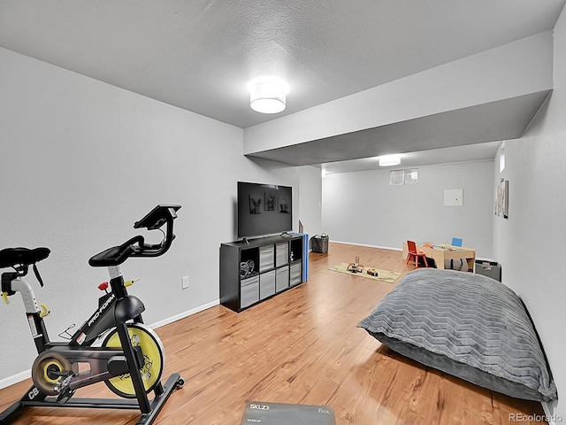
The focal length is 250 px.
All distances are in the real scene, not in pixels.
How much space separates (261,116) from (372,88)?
50.5 inches

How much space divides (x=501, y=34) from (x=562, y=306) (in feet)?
5.24

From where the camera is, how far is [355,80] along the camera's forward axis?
2.07 meters

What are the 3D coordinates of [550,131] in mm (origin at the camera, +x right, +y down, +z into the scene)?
(1690, -511, 1557)

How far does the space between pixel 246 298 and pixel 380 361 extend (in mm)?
1634

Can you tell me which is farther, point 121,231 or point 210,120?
point 210,120

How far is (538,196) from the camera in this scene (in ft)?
5.72

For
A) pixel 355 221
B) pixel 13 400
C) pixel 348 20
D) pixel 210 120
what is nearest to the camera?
pixel 348 20

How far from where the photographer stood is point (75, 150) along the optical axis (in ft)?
6.71

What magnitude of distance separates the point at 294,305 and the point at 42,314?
243 centimetres

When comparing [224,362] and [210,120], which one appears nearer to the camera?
[224,362]

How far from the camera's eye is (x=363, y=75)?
200 centimetres

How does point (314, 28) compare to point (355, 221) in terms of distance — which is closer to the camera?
point (314, 28)

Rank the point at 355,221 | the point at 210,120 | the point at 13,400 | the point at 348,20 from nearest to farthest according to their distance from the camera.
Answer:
the point at 348,20 → the point at 13,400 → the point at 210,120 → the point at 355,221

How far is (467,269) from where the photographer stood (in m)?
4.84

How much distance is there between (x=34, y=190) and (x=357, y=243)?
738 cm

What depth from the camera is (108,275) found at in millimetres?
2268

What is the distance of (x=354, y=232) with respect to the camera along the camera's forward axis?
7867 mm

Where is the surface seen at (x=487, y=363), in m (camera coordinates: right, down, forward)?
(1.35, 1.00, 1.63)

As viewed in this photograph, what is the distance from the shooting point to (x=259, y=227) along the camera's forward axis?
354 cm

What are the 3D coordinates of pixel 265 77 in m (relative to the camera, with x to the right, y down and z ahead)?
(-0.14, -1.12, 2.04)

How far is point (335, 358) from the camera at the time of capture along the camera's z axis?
6.97ft

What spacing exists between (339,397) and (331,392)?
0.06m
